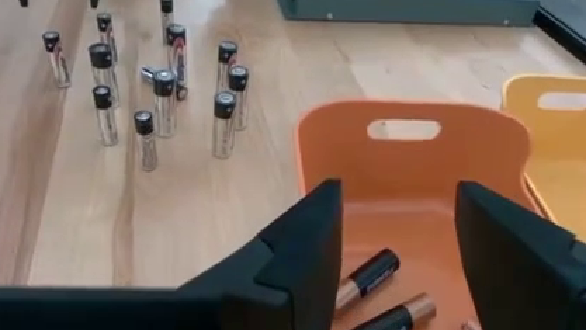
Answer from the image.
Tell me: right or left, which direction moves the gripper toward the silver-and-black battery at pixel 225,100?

left

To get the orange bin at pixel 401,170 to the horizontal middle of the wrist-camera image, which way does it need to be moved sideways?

left

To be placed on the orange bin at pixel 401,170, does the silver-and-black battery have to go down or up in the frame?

down

